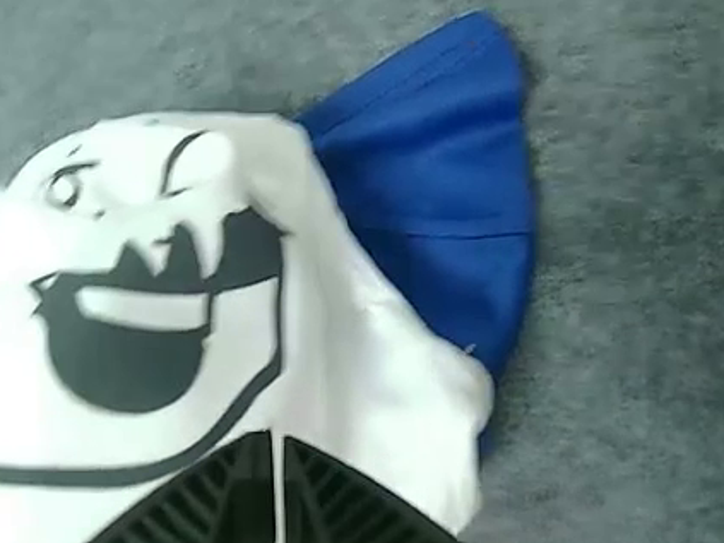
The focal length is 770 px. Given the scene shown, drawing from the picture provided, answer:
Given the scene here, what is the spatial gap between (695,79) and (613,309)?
0.082 metres

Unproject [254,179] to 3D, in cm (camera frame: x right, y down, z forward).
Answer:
(-3.2, -2.7, 22.9)

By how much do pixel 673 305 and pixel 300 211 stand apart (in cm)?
12.6

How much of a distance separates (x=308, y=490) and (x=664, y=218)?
0.629ft

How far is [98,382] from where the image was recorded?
17.3 centimetres

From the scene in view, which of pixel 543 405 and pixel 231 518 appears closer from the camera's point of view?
pixel 231 518

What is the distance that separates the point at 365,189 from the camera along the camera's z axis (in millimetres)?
278

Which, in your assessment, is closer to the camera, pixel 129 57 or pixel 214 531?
pixel 214 531

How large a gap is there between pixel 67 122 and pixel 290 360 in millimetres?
178

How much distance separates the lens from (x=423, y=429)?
0.211m

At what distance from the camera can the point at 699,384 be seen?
0.254 m

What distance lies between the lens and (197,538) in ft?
0.327

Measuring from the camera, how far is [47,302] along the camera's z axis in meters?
0.181

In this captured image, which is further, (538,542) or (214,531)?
(538,542)

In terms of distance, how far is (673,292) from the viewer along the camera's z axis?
0.260 metres

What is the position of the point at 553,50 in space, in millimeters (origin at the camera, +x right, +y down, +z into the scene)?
(67, -77, 282)

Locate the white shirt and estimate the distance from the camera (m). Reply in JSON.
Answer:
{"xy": [355, 357], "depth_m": 0.225}

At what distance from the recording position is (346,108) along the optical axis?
278 millimetres
